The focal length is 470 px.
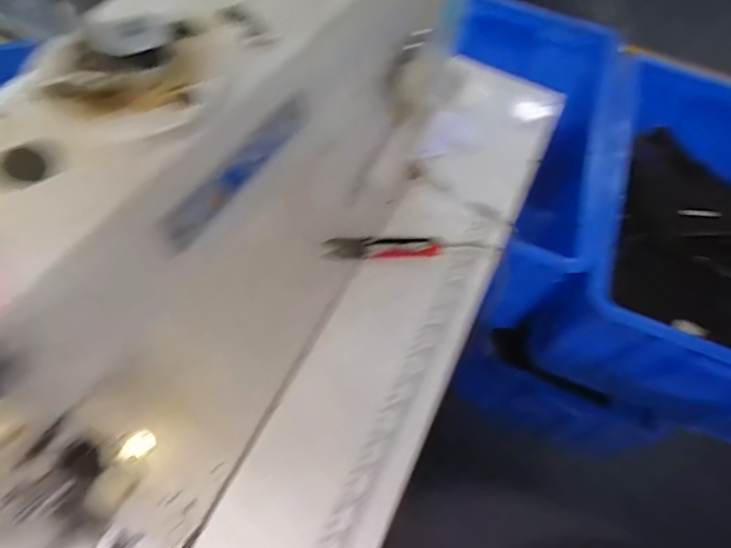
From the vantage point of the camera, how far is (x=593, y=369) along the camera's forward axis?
639mm

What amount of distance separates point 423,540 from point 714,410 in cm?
40.0

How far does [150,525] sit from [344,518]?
128 millimetres

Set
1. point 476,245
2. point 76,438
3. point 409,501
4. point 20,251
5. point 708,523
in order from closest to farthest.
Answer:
1. point 20,251
2. point 76,438
3. point 476,245
4. point 409,501
5. point 708,523

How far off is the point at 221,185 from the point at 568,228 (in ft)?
1.685

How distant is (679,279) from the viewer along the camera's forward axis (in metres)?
0.745

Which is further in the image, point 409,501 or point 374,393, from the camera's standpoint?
point 409,501

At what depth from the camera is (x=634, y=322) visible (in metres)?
0.526

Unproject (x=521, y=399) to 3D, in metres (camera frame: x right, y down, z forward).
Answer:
(0.279, 0.225, 0.847)

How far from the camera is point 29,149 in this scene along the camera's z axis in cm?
17.1

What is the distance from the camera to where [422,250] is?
0.435m

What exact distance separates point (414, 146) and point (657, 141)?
2.017ft

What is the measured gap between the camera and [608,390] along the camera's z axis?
663 millimetres

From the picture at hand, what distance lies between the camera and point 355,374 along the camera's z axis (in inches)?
15.00

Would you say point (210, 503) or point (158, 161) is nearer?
point (158, 161)

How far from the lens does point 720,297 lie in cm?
70.9

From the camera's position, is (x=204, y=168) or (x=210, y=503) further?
(x=210, y=503)

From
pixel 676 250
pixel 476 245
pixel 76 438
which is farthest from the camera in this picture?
pixel 676 250

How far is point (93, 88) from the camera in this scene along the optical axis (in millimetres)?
180

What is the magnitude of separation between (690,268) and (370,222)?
0.558 metres

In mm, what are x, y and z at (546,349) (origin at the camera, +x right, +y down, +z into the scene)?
(256, 108, 673)

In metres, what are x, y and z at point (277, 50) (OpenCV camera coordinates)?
(-0.044, -0.112, 0.234)

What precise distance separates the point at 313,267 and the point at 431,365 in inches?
5.16
